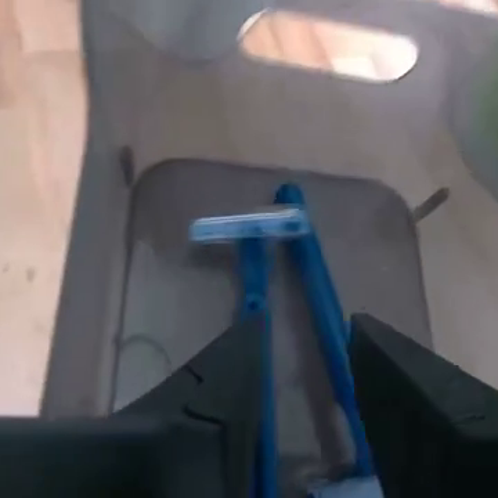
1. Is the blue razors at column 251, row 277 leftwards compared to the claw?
yep
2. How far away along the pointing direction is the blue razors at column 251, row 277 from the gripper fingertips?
5 centimeters
